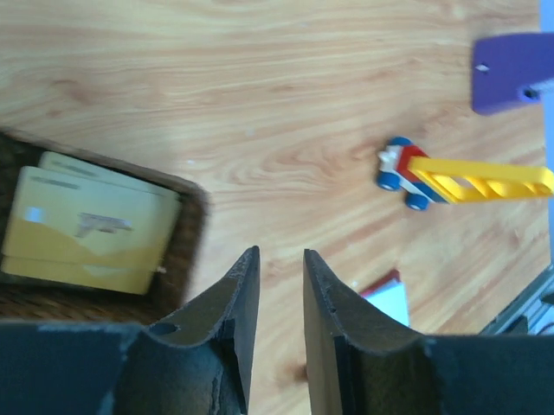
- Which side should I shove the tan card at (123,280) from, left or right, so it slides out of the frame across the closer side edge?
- right
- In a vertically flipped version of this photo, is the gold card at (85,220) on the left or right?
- left
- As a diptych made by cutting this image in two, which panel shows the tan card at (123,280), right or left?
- left
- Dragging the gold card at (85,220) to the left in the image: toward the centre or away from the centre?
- away from the centre
